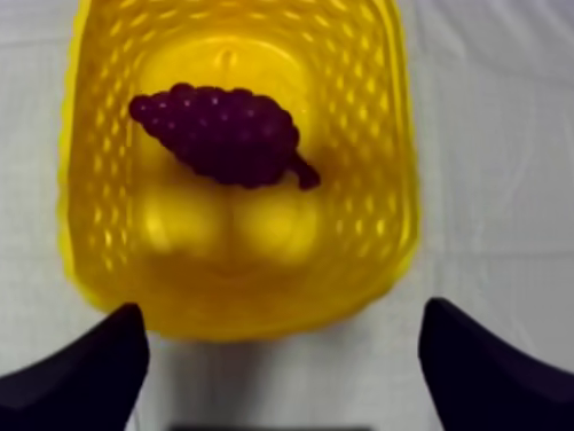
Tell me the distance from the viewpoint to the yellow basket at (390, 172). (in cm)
25.0 cm

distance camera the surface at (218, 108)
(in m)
0.270 m

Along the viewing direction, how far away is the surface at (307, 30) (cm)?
29.2 cm

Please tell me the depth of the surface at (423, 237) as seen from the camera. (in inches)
13.0 in

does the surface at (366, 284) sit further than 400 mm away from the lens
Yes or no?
no

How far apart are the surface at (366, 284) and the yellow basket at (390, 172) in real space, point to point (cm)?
6.7 cm

